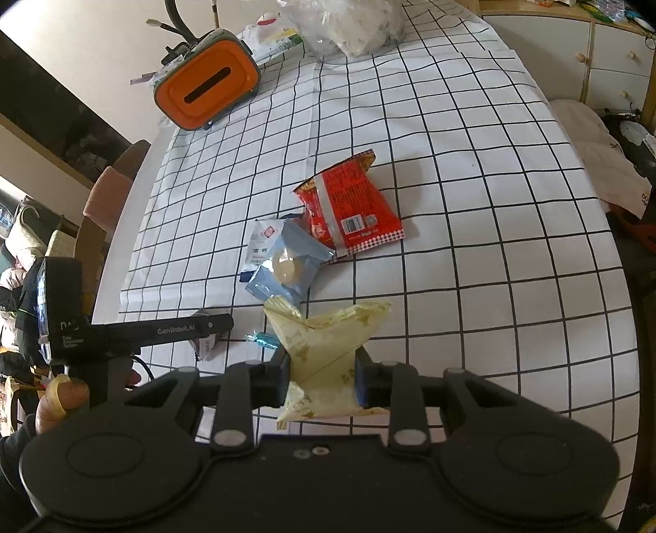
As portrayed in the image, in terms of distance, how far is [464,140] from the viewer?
291 millimetres

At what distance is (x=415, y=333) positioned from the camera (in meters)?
0.246

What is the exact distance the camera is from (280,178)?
377 millimetres

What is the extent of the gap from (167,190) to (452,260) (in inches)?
19.25

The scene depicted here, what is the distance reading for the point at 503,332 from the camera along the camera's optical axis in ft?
0.707

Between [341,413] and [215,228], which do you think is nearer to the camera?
[341,413]

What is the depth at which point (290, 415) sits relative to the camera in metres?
0.127

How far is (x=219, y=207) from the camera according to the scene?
1.339 feet

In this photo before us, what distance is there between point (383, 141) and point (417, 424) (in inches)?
13.45

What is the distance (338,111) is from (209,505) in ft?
1.463

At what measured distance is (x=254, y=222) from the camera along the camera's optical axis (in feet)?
1.207

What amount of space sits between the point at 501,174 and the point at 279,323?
0.269m

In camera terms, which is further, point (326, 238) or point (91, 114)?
point (91, 114)

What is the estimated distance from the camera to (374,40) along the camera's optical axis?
386 mm

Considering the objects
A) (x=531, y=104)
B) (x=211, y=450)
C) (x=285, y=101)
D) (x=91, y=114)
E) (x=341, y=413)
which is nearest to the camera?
(x=211, y=450)

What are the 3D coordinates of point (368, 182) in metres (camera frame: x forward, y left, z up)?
(0.282, -0.044, 0.094)

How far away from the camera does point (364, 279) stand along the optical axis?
0.283m

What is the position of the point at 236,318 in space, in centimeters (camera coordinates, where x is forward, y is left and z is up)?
(32.6, 9.6, -4.2)

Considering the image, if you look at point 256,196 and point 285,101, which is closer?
point 256,196

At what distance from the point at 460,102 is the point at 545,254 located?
225 mm

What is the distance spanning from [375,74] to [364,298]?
359 mm

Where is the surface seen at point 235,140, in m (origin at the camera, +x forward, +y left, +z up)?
(0.460, 0.146, 0.234)

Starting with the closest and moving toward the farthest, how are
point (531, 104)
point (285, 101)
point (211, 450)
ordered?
1. point (211, 450)
2. point (531, 104)
3. point (285, 101)
